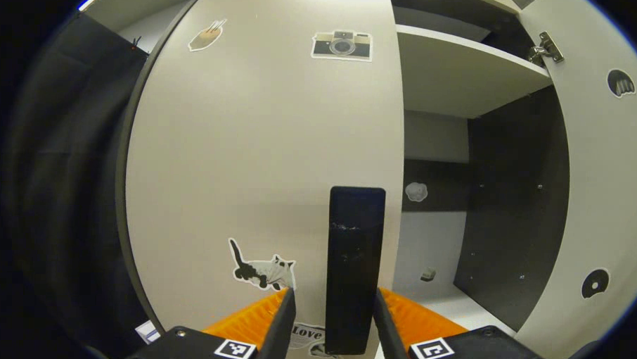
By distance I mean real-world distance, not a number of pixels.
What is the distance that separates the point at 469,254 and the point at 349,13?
491 millimetres

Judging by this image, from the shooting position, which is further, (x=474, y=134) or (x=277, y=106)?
(x=474, y=134)

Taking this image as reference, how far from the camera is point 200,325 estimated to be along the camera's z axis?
156 mm

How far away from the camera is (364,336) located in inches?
4.80

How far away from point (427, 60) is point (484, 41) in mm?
232

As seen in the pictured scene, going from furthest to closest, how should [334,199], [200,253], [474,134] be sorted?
[474,134]
[200,253]
[334,199]

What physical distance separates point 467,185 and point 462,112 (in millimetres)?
175

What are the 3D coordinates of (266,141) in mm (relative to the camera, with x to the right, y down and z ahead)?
(-36, -29, 150)

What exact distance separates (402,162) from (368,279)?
88 millimetres

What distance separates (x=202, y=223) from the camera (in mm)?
154

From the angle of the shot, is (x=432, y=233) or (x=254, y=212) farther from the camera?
(x=432, y=233)

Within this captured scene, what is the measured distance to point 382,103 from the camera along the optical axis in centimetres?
14.2

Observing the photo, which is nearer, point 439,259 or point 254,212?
point 254,212

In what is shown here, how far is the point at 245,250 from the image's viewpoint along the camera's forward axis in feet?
0.495

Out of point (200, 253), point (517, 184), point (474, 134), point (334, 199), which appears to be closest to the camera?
point (334, 199)

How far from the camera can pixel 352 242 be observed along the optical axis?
124 mm

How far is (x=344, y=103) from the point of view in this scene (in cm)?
14.5

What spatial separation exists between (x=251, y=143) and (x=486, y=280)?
424mm

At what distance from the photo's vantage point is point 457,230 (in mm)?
418

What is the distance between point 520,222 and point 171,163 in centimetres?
42.0

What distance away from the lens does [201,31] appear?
0.540 ft

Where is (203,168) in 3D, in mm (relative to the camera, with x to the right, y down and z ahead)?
(-87, -9, 155)

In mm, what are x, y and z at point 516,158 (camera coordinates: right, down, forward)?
(289, -36, 235)
